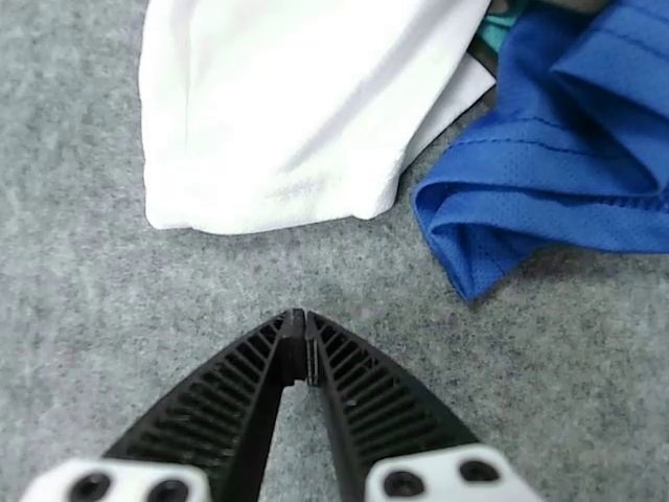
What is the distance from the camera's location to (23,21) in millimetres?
151

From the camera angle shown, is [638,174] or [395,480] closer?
[395,480]

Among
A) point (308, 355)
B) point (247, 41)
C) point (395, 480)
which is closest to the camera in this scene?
point (395, 480)

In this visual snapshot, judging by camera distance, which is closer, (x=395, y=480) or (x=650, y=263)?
(x=395, y=480)

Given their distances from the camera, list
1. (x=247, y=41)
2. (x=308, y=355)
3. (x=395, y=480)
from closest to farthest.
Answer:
(x=395, y=480), (x=308, y=355), (x=247, y=41)

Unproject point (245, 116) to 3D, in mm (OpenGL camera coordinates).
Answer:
(-22, 36, -134)

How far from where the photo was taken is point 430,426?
0.269 feet

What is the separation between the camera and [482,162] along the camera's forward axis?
0.390 ft

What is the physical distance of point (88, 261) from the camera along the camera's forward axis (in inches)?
5.55

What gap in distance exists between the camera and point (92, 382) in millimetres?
137

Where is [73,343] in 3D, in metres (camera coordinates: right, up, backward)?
(-0.072, -0.028, -0.138)

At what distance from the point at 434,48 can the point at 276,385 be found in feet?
0.325

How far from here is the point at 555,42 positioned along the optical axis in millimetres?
125

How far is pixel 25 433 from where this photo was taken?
136 mm

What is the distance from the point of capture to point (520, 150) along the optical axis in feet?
0.384

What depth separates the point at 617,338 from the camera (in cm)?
13.3

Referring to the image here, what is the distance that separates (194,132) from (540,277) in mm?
106

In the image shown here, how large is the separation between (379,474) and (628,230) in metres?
0.092

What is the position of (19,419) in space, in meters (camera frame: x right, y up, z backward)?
(-0.087, -0.050, -0.137)

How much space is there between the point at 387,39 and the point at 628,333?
0.105 meters

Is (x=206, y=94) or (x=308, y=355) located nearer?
(x=308, y=355)

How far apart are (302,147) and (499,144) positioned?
5.3cm

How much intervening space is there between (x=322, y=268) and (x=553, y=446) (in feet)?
0.261
